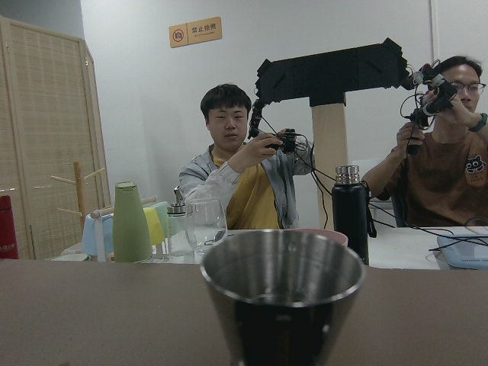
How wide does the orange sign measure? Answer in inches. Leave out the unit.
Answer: 6
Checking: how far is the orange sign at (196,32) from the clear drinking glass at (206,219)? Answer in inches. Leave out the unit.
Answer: 88
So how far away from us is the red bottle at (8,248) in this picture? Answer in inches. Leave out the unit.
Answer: 30
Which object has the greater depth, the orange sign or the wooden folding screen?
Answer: orange sign
